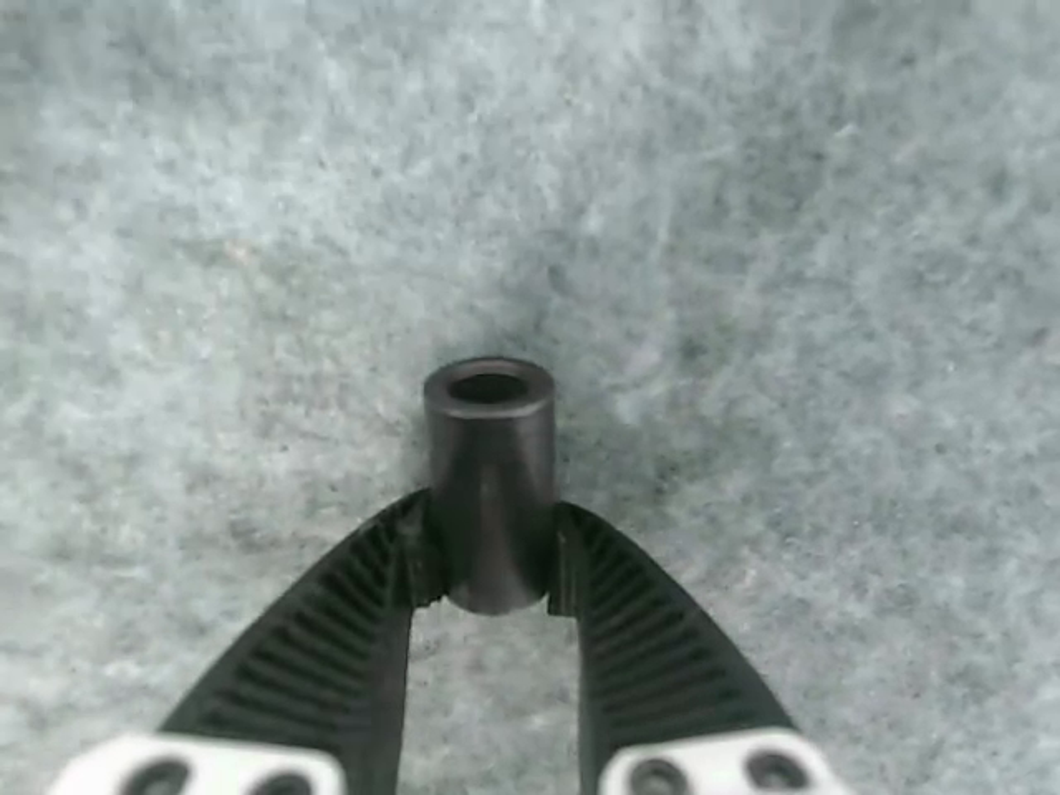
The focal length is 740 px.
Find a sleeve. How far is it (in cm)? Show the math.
Location: (489, 474)
Edges: (488, 356), (497, 613)
Apparent span = √((497 - 488)² + (613 - 356)²) = 257 px
Real span ≈ 3.9 cm
Depth = focal length · real span / apparent span = 740 · 3.9 / 257 = 11.2 cm
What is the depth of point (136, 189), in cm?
11.1
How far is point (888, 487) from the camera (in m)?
0.125
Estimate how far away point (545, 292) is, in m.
0.115
